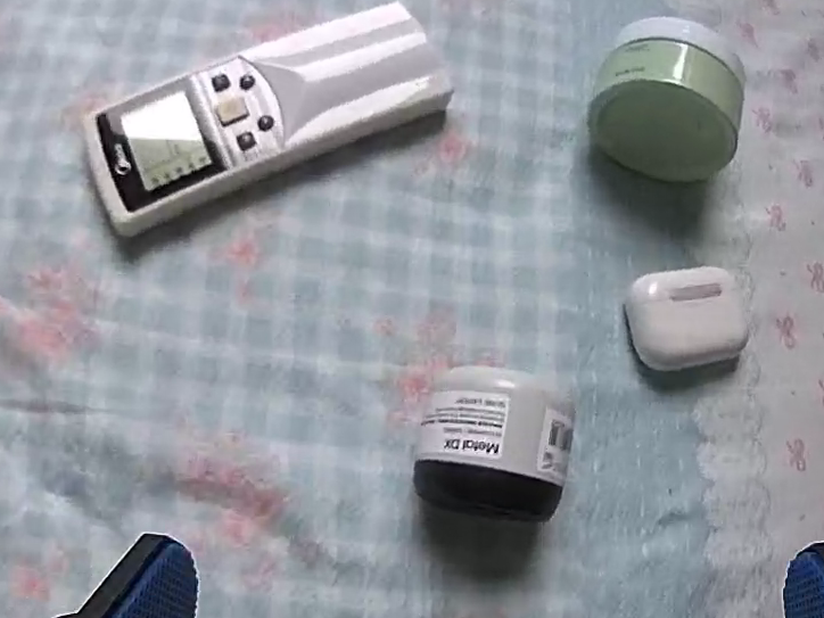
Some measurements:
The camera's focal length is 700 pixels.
Which image direction, left or right, takes a centred tool away from the white remote?
Options: right | left
right
If this photo were mirrored side-to-side, on which side of centre would the white remote be: right or left?
Options: left | right
right
If I put my fingers on the right side of the green jar seen at (665, 99), from the camera's view, are they between the green jar seen at (665, 99) and the small black-and-white jar seen at (489, 445)?
Options: no | yes
no
Were the photo printed and hung upside down on a wall, which of the small black-and-white jar seen at (489, 445) or the green jar seen at (665, 99) would be seen nearer the ceiling?
Options: the green jar | the small black-and-white jar
the small black-and-white jar
For someone standing in front of the camera and facing it, is the white earbud case seen at (683, 319) to their right or left?
Options: right | left
left
From the point of view of a person staring straight into this camera, is the green jar seen at (665, 99) toward their left or right?
Options: right | left
left
